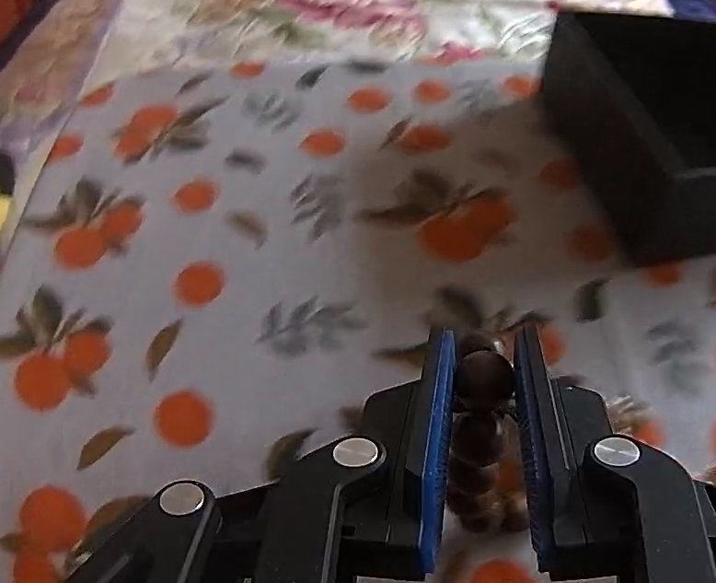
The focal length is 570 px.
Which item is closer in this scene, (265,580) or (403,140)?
(265,580)

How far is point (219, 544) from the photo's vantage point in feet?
0.248

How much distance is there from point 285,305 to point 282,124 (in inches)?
4.23

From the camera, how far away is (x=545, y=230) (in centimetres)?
23.5

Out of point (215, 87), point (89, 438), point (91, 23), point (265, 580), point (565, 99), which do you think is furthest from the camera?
point (91, 23)

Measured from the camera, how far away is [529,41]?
33.49 inches

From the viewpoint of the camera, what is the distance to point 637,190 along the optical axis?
20.2 centimetres

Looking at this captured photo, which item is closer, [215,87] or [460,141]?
[460,141]

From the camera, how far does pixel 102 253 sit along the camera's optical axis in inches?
9.09

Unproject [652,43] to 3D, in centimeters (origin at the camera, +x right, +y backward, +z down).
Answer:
(15.8, -25.7, -13.4)

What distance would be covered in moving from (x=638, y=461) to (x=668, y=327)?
0.506 ft

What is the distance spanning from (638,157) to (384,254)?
10.9cm

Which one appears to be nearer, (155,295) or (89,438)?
(89,438)

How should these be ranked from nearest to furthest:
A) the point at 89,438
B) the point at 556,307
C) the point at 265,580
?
the point at 265,580 < the point at 89,438 < the point at 556,307

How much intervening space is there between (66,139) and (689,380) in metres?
0.321

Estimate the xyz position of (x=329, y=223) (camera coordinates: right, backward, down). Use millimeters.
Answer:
(-12, -240, -28)

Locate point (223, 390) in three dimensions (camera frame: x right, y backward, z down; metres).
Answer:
(-0.048, -0.196, 0.035)

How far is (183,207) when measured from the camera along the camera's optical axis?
246mm

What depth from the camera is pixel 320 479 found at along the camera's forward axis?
0.266ft

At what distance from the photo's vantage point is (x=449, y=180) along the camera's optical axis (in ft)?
0.832

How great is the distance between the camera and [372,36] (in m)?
0.853

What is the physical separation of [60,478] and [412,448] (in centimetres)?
15.1

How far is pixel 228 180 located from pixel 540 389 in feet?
0.643
